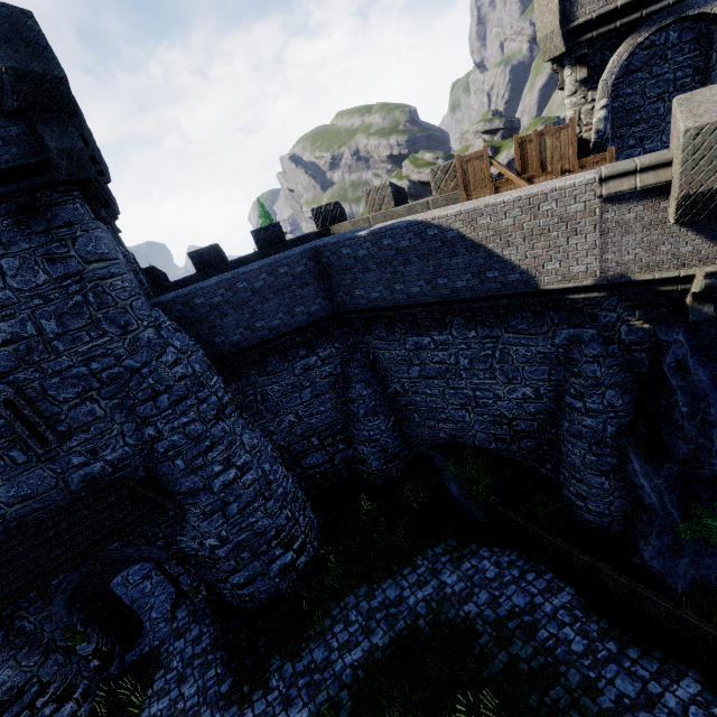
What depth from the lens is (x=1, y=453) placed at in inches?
363

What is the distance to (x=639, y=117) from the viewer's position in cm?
1330

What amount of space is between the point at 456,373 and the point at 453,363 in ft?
1.44

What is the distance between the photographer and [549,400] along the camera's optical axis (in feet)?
39.3

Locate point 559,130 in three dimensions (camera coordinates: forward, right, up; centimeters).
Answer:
(1098, 616, 699)

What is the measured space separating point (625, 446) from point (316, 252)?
11.3 meters

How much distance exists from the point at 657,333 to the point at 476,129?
238 ft

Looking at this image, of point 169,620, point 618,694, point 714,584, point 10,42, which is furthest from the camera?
point 169,620

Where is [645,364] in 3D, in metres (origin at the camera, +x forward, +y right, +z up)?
(10.04, 8.05, -0.17)

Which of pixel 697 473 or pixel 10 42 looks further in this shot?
pixel 697 473

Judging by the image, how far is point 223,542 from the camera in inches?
469

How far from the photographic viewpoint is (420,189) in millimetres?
64188

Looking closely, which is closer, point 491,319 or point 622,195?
point 622,195

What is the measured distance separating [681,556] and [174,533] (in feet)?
49.4

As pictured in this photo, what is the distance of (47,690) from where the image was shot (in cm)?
1060

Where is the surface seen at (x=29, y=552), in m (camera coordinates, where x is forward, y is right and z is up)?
(9.63, -8.84, -5.22)

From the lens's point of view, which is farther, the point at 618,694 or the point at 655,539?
the point at 655,539

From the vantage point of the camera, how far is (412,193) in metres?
64.6

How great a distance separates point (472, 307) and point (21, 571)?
1446 cm

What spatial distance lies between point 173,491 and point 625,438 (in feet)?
45.0

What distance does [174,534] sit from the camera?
1201 cm

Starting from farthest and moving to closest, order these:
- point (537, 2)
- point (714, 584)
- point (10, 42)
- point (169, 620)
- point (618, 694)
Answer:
point (169, 620), point (537, 2), point (714, 584), point (618, 694), point (10, 42)

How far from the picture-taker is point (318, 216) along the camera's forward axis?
1641 centimetres
